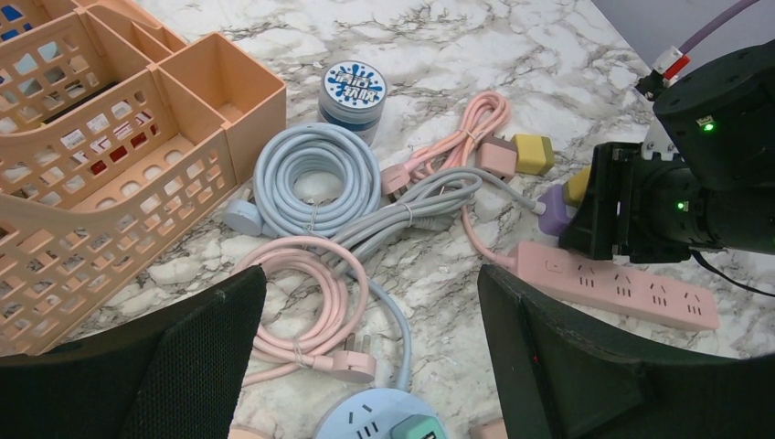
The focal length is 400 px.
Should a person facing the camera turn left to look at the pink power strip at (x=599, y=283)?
yes
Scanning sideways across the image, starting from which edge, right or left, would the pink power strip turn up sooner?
right
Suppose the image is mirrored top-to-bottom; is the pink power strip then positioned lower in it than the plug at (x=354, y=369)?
yes
